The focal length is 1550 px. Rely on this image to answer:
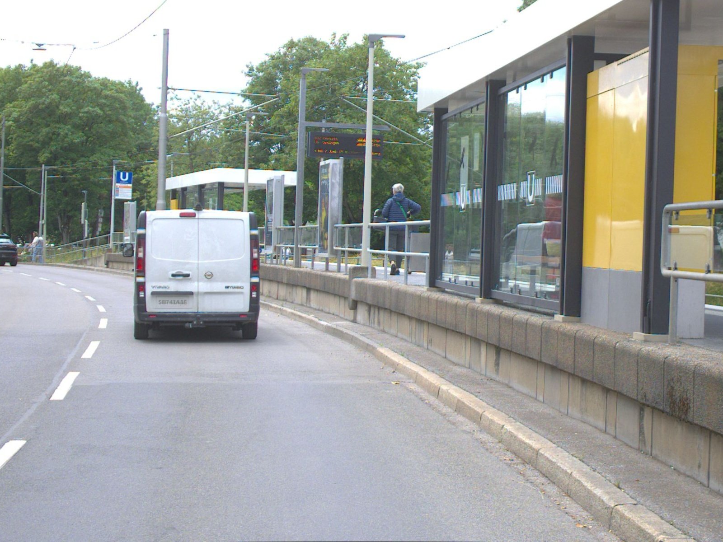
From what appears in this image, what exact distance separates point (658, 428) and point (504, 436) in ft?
7.47

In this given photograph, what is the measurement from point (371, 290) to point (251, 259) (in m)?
3.33

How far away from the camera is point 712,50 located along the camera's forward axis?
12.8 metres

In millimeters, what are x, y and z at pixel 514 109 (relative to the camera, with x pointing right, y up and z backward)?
(1589, 1673, -16107)

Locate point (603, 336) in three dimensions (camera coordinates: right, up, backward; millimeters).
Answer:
(1807, -484, -11569)

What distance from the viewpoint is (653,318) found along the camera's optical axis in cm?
1055

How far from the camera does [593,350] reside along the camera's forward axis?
37.2 feet

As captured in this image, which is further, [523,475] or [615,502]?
[523,475]

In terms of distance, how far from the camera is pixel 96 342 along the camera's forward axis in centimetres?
2277

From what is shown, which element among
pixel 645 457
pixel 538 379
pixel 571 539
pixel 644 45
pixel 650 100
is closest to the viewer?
pixel 571 539

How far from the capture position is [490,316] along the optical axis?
1566 centimetres

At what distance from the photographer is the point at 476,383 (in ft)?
50.4

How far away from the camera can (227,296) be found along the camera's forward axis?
2204 centimetres

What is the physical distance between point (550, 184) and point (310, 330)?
39.6 feet

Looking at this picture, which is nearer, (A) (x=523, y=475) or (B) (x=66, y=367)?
(A) (x=523, y=475)

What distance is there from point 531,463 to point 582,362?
45.3 inches

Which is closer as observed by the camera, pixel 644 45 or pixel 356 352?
pixel 644 45

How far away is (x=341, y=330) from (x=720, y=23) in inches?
569

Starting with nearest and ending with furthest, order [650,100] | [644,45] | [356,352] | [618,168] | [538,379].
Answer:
[650,100]
[618,168]
[644,45]
[538,379]
[356,352]

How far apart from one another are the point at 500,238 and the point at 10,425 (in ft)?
18.8

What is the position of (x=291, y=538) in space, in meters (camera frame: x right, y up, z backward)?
(-0.37, -1.41, -8.20)

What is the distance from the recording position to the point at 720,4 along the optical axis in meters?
10.5

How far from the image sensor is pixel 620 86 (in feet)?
38.8
